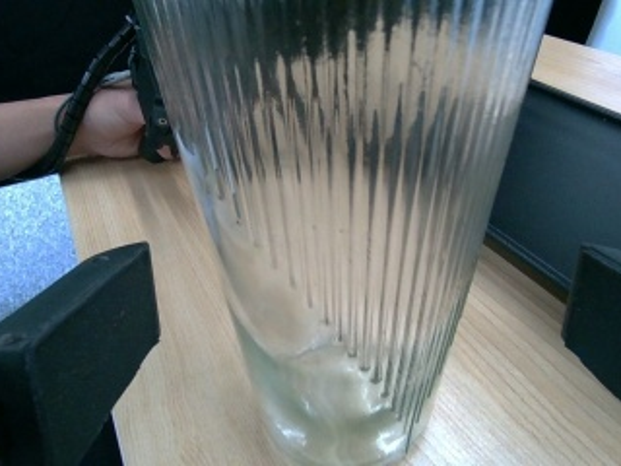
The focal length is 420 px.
What's the distance from my viewpoint to the spot at (101, 220)?
A) 315 mm
B) 629 mm
C) 1253 mm
D) 2498 mm
Answer: A) 315 mm
Determine the distance from the spot at (101, 220) to the spot at (28, 210).
A) 851 mm
B) 1366 mm
Answer: B) 1366 mm
Is the spot at (196, 39) out past 30 mm from the camera?
A) No
B) Yes
Answer: B) Yes
Please compare the spot at (313, 166) and the spot at (396, 364) and say which is nearer to the camera.
A) the spot at (396, 364)
B) the spot at (313, 166)
Answer: B) the spot at (313, 166)
camera to the spot at (249, 437) distance pls
A) 394 mm
B) 189 mm
Answer: B) 189 mm
what depth is the spot at (491, 39) at
A) 94 mm
B) 44 mm
C) 65 mm
D) 31 mm
Answer: C) 65 mm
